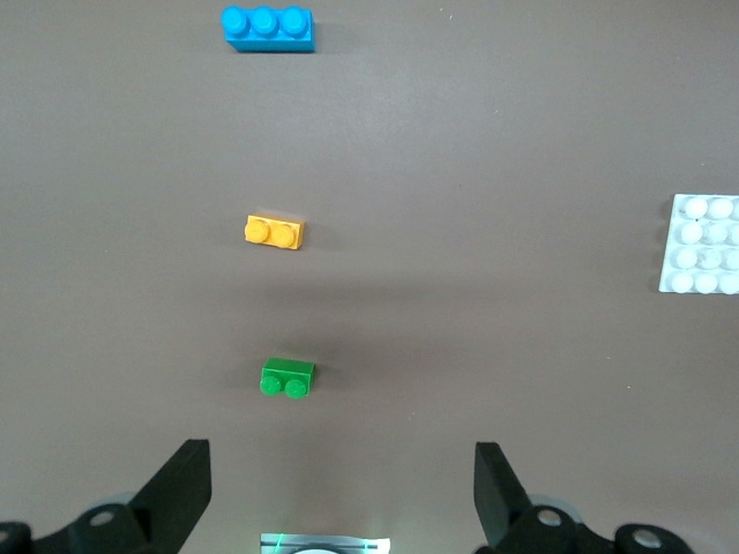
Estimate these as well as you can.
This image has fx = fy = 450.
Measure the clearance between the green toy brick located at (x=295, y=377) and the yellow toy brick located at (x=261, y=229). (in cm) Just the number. 16
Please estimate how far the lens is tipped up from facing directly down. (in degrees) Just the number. 13
